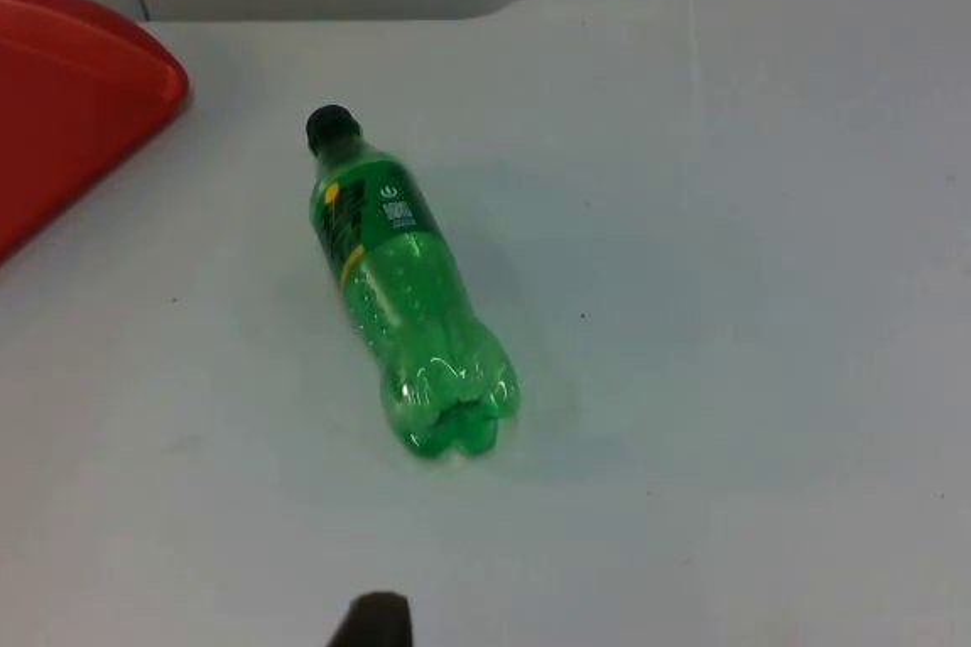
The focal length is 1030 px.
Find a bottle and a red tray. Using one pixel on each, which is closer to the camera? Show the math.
Bottle: pixel (448, 372), depth ≈ 44.9 cm
Red tray: pixel (43, 88), depth ≈ 67.8 cm
Compare the depths: 44.9 < 67.8
Answer: bottle
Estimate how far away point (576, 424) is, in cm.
48.0
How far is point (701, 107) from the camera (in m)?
0.63
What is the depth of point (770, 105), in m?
0.63
